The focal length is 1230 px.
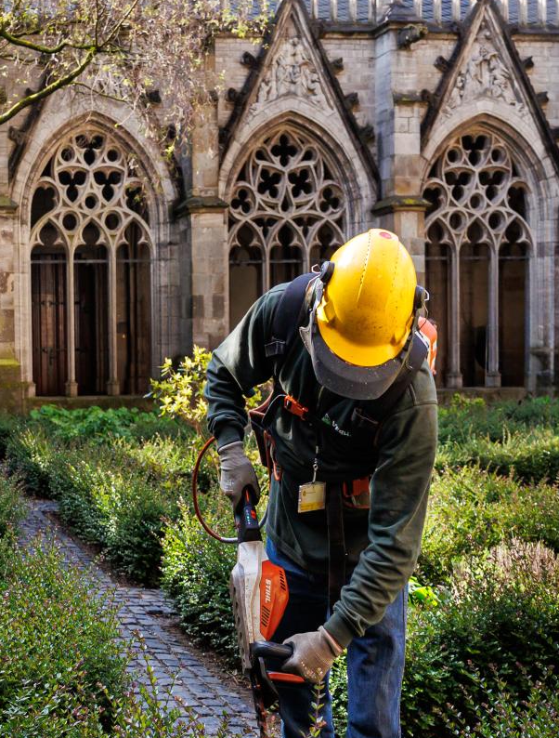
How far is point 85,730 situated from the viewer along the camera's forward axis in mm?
3365

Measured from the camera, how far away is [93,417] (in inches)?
535

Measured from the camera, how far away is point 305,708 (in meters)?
3.19

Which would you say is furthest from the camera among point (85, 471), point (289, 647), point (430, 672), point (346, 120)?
point (346, 120)

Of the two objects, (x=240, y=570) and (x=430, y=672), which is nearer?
(x=240, y=570)

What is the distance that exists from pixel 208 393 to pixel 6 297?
12.2 meters

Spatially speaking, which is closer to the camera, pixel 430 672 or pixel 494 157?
pixel 430 672

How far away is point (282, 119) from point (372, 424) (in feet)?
45.9

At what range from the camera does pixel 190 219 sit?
612 inches

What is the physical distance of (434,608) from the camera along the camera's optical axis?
5587 millimetres

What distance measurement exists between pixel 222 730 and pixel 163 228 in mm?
13304

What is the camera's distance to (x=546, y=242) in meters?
17.4

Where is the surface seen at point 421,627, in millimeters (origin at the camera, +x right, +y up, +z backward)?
(600, -1096, -5187)

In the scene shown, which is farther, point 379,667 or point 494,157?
point 494,157

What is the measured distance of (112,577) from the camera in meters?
7.96

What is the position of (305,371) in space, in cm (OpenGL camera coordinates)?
(7, -1, -316)

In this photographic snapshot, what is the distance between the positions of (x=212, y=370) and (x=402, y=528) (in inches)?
35.1

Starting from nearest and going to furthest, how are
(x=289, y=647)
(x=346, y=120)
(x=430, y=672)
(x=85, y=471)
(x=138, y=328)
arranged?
1. (x=289, y=647)
2. (x=430, y=672)
3. (x=85, y=471)
4. (x=346, y=120)
5. (x=138, y=328)

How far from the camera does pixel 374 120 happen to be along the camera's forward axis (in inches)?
660

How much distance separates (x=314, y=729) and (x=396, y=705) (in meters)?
0.59

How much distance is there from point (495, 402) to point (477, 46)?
197 inches

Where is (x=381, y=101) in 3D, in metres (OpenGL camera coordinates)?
(1.36, 3.57, -16.60)

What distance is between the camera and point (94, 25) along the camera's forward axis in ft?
36.2
